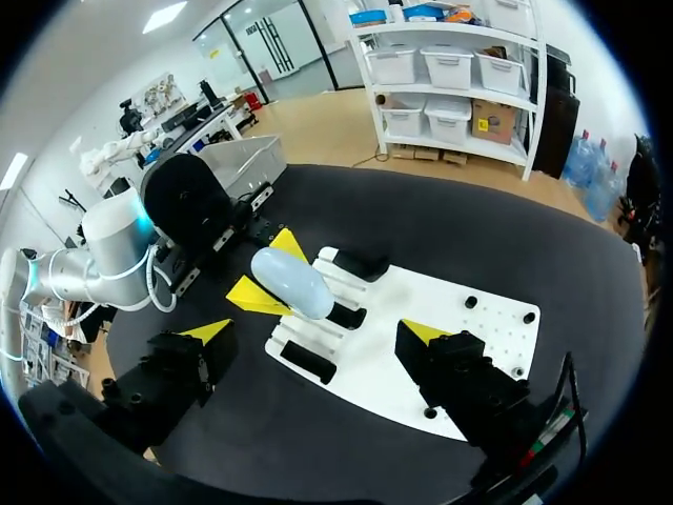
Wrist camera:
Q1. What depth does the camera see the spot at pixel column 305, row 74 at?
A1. About 296.3 cm

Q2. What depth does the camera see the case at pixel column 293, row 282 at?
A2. About 11.5 cm

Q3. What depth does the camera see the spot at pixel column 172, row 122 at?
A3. About 150.9 cm

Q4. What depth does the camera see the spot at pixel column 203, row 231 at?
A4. About 17.7 cm

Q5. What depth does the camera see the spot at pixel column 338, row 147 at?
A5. About 185.7 cm

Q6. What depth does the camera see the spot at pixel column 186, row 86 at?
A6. About 294.3 cm

